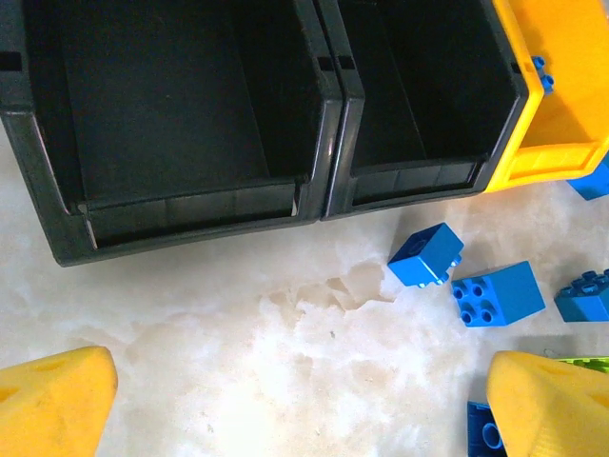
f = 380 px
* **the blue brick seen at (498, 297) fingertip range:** 174 millimetres
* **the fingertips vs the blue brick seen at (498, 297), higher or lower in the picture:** lower
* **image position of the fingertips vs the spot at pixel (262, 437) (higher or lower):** higher
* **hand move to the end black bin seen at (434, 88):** right by 90 millimetres, then up by 49 millimetres, then forward by 200 millimetres
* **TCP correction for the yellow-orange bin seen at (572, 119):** right by 210 millimetres, then up by 24 millimetres
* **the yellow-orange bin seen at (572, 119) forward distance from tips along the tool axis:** 229 millimetres
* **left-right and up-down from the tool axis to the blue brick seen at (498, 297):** right by 118 millimetres, then down by 61 millimetres
